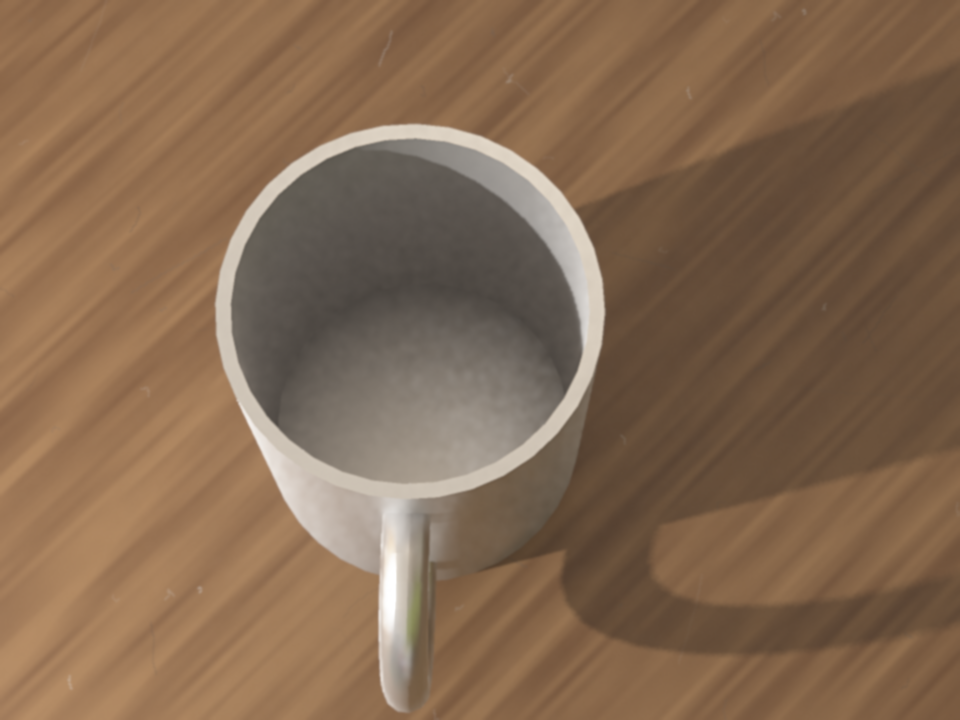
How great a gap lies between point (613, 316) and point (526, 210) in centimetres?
9.3

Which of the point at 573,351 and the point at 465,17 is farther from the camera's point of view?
the point at 465,17

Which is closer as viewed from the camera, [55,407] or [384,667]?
[384,667]

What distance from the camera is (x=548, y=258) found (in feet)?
1.538

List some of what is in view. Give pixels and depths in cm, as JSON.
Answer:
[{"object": "mug", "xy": [413, 360], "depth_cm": 53.6}]

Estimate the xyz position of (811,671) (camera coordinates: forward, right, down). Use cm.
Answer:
(52.1, 8.0, 7.5)

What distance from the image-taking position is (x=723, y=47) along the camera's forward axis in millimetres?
561

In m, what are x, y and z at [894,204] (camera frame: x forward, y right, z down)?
(0.550, 0.106, -0.040)

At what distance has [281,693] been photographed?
51.9 centimetres

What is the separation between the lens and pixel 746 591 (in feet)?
1.724

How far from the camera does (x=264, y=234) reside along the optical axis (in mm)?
445

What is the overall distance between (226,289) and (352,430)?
108 mm

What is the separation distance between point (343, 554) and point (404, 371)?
4.9 cm

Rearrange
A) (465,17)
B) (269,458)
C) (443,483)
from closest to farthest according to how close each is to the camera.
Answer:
(443,483) < (269,458) < (465,17)

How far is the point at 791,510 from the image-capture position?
531 millimetres

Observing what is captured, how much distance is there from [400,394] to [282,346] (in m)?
0.036

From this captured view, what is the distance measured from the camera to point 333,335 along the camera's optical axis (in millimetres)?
537

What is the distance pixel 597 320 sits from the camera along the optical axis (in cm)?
42.9
